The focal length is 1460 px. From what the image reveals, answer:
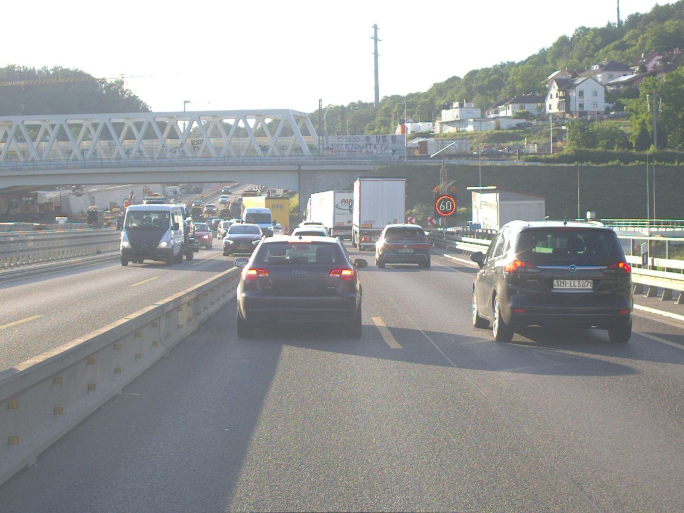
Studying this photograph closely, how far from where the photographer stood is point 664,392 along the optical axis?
13.8 m

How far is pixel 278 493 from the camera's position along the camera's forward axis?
8469mm

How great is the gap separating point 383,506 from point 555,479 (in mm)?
1342

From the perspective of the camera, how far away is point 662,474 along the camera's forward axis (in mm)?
9192

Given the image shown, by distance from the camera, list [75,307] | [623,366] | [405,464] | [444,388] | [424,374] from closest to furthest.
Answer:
[405,464] → [444,388] → [424,374] → [623,366] → [75,307]

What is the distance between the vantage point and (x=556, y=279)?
60.8 ft

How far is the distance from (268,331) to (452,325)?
4.18m

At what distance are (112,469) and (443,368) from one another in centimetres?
703

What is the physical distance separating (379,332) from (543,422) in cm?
970

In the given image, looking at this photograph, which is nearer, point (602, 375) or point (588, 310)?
point (602, 375)

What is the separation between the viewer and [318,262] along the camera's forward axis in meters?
19.0

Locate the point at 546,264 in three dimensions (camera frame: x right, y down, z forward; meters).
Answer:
(2.60, 0.10, 18.59)

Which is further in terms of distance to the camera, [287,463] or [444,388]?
[444,388]

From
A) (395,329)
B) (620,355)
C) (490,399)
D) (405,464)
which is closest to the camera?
(405,464)

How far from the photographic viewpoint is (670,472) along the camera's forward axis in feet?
30.6

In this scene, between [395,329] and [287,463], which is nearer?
[287,463]

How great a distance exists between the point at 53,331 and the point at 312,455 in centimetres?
1192

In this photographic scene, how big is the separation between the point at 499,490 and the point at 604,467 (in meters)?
1.19

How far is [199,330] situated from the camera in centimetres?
1972

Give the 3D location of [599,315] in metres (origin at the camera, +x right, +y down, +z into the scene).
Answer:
(3.22, 0.73, 18.38)

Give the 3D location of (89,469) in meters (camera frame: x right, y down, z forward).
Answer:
(-1.59, 1.33, 9.23)

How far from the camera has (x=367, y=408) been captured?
41.0ft

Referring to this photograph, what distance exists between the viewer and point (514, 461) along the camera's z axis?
973 cm
